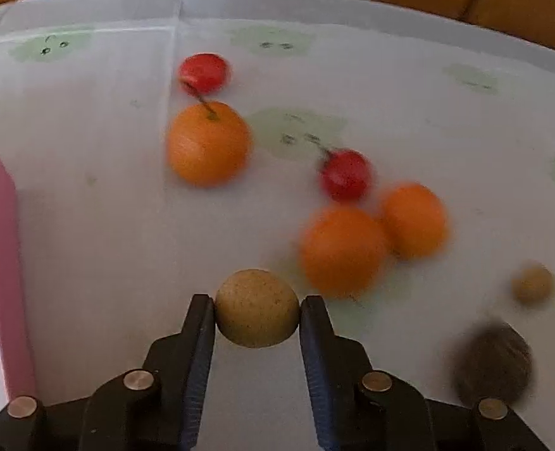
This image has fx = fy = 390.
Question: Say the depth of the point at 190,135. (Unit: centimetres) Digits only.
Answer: 16.8

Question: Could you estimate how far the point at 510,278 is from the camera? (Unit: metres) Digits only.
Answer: 0.192

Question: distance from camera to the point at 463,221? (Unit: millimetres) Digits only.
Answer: 207

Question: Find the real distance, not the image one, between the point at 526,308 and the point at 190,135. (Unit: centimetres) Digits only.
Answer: 20.1

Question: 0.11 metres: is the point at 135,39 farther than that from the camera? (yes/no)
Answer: yes

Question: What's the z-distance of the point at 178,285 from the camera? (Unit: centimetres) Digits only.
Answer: 15.9

